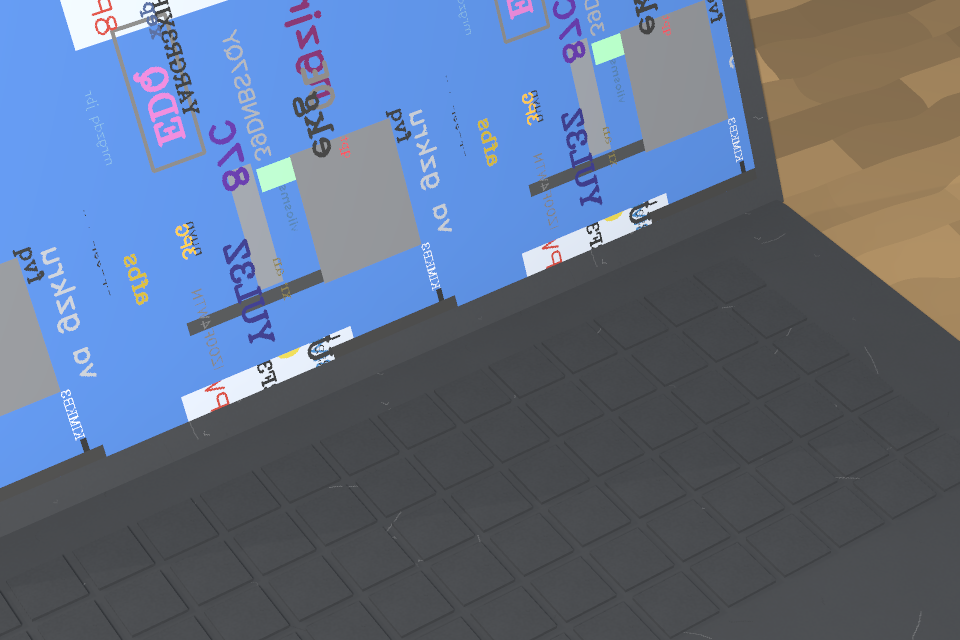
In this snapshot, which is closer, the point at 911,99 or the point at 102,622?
the point at 102,622

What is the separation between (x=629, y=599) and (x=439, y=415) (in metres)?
0.085

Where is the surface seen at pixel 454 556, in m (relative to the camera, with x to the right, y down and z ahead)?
(-0.007, 0.063, 0.550)

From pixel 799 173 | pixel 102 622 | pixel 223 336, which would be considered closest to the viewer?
pixel 102 622

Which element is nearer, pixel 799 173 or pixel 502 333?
pixel 502 333

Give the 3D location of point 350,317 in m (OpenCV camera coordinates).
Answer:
(-0.037, -0.001, 0.597)

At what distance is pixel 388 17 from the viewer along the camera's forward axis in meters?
0.587

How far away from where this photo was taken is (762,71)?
0.747 m

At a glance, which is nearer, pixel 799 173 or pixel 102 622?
pixel 102 622

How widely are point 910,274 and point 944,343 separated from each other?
0.158 feet

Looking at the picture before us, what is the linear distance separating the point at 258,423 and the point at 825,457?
0.523 feet

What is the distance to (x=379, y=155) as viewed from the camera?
0.593 m

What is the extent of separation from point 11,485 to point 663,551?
0.175m

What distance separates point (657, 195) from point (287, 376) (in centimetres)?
13.4

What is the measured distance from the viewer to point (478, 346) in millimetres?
615

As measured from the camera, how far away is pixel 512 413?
59.2 centimetres

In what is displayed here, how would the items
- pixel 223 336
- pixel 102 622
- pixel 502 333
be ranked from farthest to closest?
pixel 502 333, pixel 223 336, pixel 102 622

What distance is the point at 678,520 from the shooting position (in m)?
0.561

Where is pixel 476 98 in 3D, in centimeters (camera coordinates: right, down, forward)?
(-0.1, -6.5, 60.6)

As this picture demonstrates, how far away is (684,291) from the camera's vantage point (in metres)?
0.633

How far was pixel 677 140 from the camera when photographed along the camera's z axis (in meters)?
0.645

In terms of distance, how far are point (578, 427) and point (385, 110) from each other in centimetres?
10.5

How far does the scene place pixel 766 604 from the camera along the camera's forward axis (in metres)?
0.539
